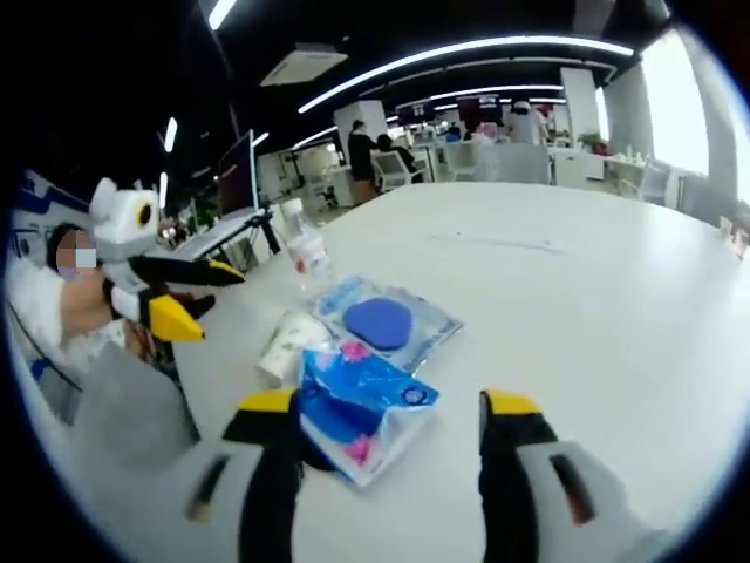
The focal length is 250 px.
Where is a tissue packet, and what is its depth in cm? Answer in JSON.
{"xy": [366, 409], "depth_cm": 16.8}
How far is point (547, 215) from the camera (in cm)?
52.4
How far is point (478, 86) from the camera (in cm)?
388.7
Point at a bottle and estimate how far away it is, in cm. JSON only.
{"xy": [306, 245], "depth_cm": 35.7}
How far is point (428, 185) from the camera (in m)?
1.058
